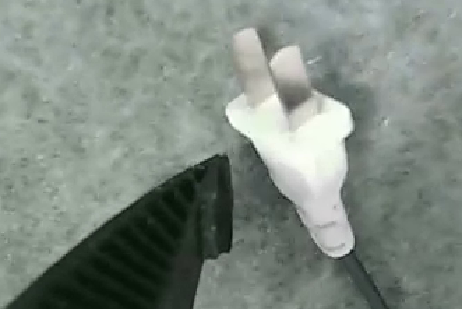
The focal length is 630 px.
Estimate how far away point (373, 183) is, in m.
0.135
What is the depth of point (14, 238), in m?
0.137
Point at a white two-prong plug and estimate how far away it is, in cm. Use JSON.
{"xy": [296, 125], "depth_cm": 11.6}
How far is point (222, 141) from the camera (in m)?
0.129
